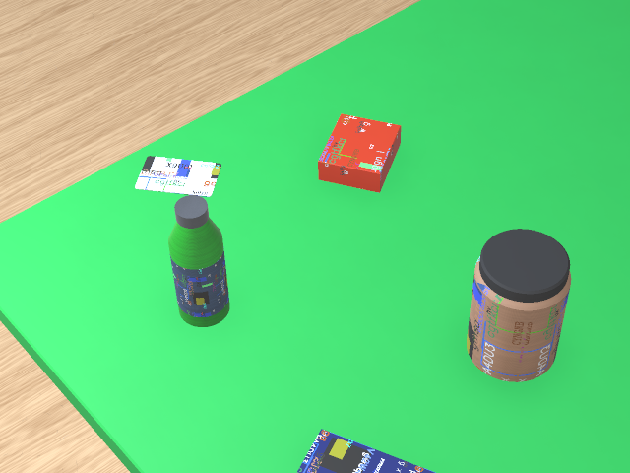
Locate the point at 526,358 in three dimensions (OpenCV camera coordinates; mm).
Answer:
(190, 109, 1053)

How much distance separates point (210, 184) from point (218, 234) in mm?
207

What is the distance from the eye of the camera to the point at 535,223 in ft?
4.030

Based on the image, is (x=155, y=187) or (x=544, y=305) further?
(x=155, y=187)

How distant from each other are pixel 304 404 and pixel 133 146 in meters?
1.503

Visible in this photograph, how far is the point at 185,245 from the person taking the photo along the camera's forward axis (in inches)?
41.91

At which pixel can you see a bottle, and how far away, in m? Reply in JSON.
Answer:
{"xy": [198, 264], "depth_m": 1.074}

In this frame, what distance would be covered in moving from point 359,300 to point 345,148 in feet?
0.642

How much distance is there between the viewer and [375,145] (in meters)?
1.275

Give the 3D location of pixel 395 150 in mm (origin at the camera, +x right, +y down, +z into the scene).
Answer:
(89, -95, 1296)

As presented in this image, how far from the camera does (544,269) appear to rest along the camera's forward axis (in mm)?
1011

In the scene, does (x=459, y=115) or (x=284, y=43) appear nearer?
(x=459, y=115)

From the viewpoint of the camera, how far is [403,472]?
3.308 feet

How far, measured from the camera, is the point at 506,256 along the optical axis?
1.022m

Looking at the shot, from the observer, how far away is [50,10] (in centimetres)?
283.7

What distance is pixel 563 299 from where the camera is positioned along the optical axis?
1.017 m

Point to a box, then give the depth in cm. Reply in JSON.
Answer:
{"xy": [359, 153], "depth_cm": 126.6}

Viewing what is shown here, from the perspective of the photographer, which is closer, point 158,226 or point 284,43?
point 158,226

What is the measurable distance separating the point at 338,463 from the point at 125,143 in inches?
62.46
